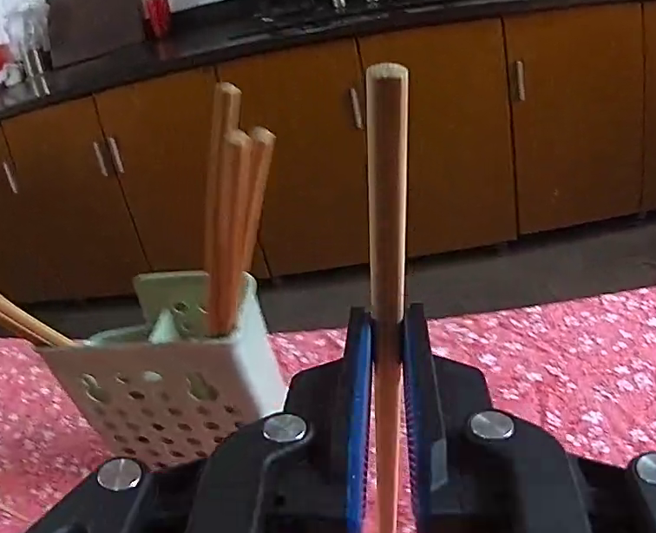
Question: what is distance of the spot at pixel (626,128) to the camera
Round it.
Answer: The distance from the camera to the spot at pixel (626,128) is 4 feet.

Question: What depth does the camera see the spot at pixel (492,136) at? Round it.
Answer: The camera is separated from the spot at pixel (492,136) by 5 feet.

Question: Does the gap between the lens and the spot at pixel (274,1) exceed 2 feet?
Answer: yes

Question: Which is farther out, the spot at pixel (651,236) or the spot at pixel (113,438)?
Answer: Depth comparison of the spot at pixel (651,236) and the spot at pixel (113,438): the farther is the spot at pixel (651,236).

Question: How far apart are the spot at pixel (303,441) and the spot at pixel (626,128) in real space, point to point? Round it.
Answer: The vector from the spot at pixel (303,441) to the spot at pixel (626,128) has a length of 5 feet.

